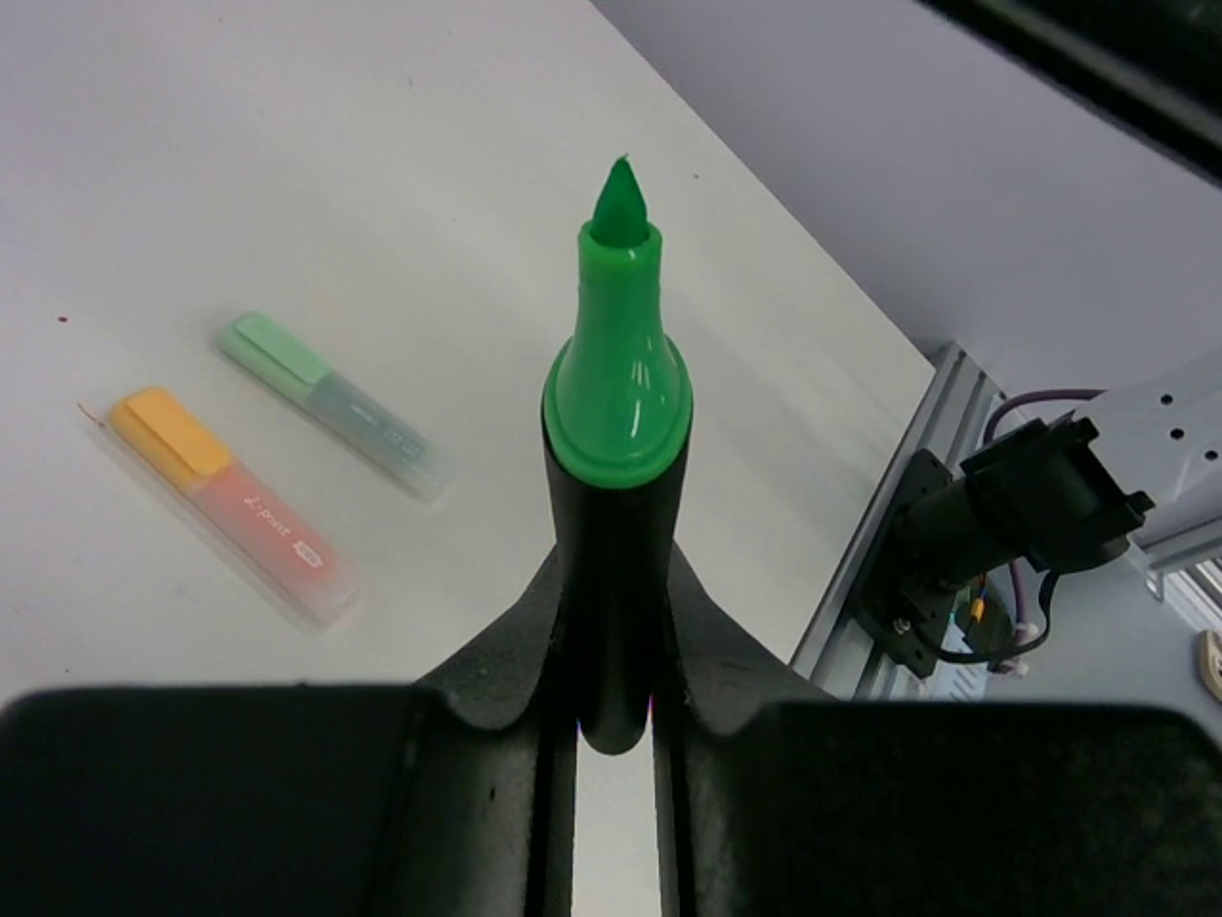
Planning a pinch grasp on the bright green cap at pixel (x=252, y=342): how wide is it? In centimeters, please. 2.3
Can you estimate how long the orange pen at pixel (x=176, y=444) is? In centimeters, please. 11.6
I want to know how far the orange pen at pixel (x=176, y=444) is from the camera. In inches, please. 11.0
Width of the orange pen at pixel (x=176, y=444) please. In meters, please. 0.022
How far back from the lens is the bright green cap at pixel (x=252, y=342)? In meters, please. 0.319
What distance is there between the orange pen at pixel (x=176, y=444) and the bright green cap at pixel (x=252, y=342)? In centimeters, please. 6.0
